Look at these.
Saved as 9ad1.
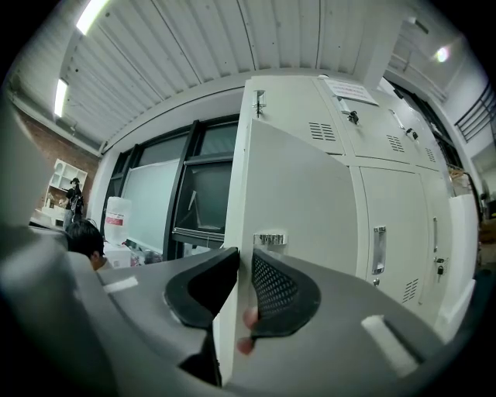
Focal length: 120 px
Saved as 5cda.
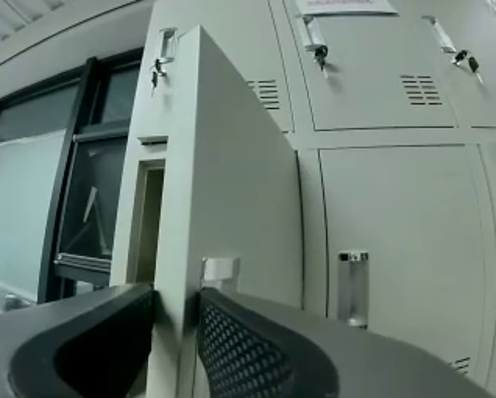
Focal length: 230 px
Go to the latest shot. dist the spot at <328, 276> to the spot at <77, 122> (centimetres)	161.4
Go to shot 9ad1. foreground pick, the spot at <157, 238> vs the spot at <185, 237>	spot at <185, 237>
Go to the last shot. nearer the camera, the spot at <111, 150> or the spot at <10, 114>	spot at <111, 150>
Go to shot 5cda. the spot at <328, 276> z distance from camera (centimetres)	31.6
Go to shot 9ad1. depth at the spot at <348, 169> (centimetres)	21.9
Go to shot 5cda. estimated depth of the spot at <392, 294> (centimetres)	30.5
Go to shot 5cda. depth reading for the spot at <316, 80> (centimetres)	37.8
